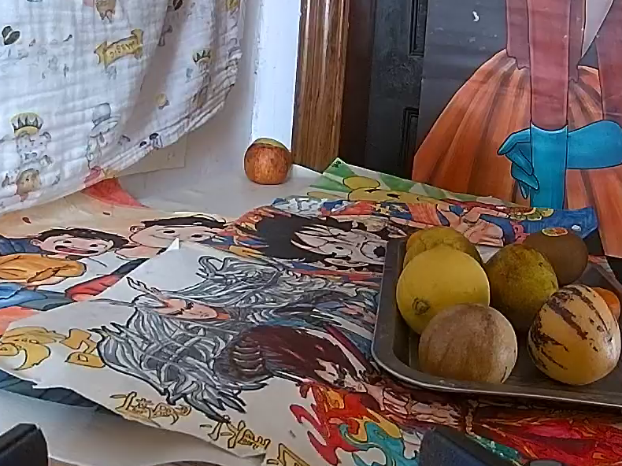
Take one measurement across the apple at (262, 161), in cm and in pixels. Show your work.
True span ≈ 6.6 cm
Edge pixels: (244, 161), (292, 161)
Span in pixels = 292 - 244 = 48 px
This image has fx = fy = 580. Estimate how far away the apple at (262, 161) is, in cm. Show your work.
Depth = focal length × true span / span in pixels = 580 × 6.6 / 48 = 79.8 cm
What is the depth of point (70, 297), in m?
0.346
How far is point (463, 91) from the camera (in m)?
0.956
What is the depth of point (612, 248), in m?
0.922
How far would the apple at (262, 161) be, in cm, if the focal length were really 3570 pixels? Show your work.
Depth = focal length × true span / span in pixels = 3570 × 6.6 / 48 = 490.9 cm
